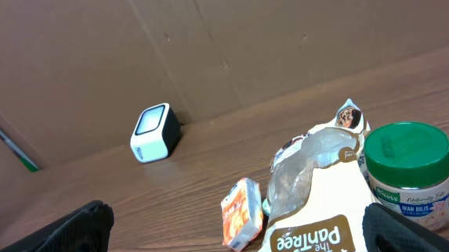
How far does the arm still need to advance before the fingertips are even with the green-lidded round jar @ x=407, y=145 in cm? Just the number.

12.2

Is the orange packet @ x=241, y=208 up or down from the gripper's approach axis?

down

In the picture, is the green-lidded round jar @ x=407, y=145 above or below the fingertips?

above

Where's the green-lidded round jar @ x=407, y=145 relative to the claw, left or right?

right

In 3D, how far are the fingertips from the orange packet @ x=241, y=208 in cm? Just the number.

21.1

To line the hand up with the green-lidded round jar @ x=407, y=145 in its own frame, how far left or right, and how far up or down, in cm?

14.4 right; 4.0 down

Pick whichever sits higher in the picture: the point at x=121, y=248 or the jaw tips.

the jaw tips

